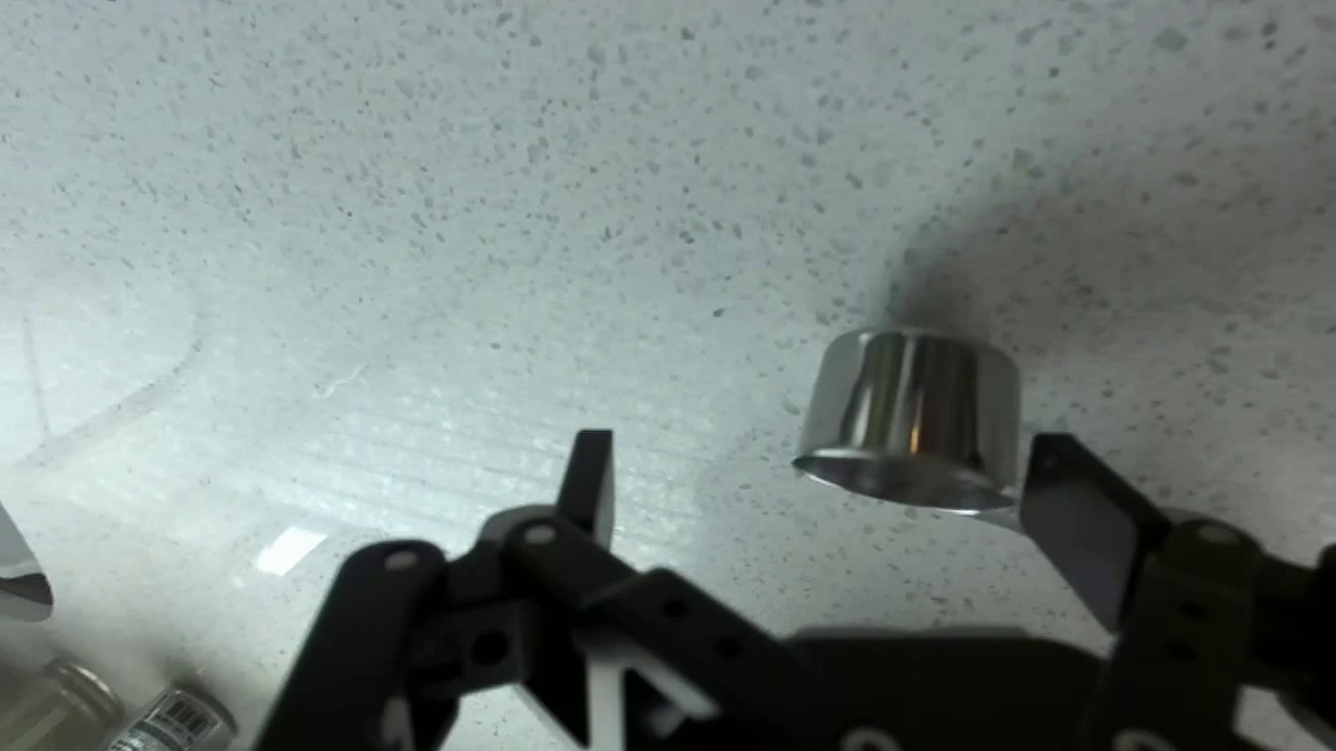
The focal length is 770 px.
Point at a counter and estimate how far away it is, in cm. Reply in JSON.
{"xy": [416, 189], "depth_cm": 23.7}
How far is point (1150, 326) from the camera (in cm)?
18.2
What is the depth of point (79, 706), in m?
0.59
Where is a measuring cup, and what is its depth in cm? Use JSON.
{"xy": [909, 416], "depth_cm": 16.7}
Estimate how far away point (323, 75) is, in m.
0.23
